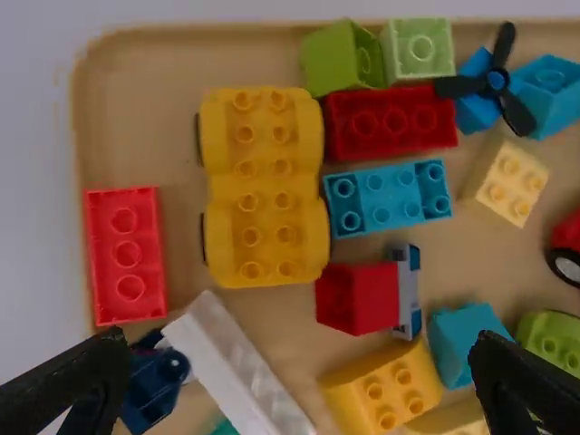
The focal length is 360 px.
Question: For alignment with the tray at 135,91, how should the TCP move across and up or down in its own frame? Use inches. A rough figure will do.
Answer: 3 inches left; 2 inches up.

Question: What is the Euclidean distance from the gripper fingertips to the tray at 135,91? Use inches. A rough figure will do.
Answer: 6 inches.

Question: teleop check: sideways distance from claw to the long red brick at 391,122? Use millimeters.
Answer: 48 millimeters right.

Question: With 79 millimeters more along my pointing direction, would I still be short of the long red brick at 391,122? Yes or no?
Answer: Yes.

